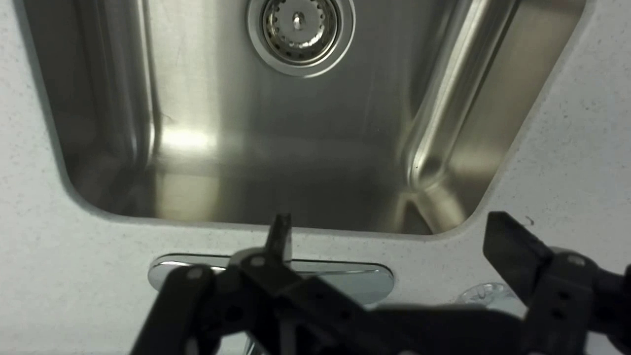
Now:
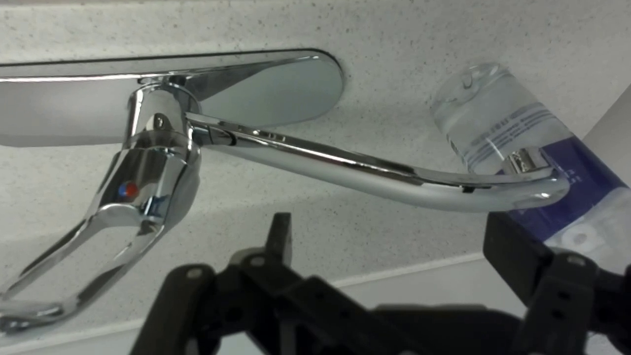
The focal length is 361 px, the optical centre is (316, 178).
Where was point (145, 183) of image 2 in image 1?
out of view
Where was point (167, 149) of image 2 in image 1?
hidden
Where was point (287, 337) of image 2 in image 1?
on the gripper
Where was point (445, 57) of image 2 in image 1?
[464, 277]
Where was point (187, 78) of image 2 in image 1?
hidden
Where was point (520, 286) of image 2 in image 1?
on the gripper
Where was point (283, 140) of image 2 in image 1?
hidden
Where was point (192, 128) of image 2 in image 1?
hidden
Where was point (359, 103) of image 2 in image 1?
[400, 296]
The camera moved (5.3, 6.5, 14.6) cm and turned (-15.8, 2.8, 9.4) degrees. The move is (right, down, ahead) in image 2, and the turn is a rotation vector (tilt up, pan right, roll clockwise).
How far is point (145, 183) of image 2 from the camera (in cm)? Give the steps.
Match in image 1: out of view, so can't triangulate
Depth by eye ≈ 18.0 cm
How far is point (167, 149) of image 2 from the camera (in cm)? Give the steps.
Match in image 1: hidden, so can't triangulate
Depth by eye ≈ 19.8 cm
